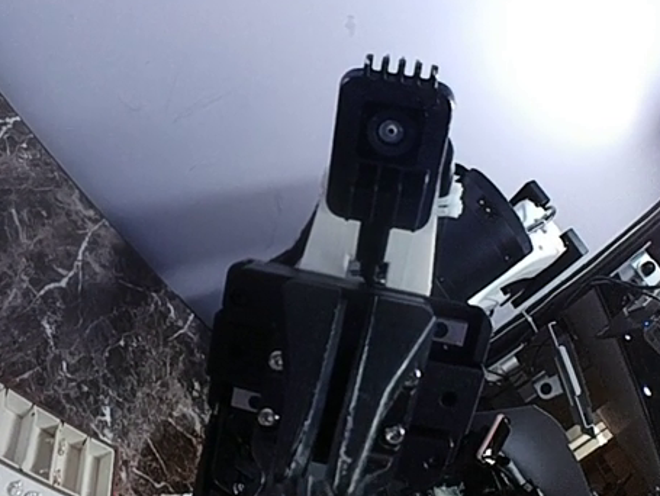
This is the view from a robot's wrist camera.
the spot at pixel (x=633, y=406) distance from viewpoint: 504.6 cm
real distance the spot at pixel (x=245, y=392) to the spot at pixel (x=633, y=406): 638.0 cm
the spot at pixel (x=440, y=108) camera range: 15.0 cm
far object the spot at pixel (x=572, y=29) vs the spot at pixel (x=245, y=392): the spot at pixel (x=572, y=29)
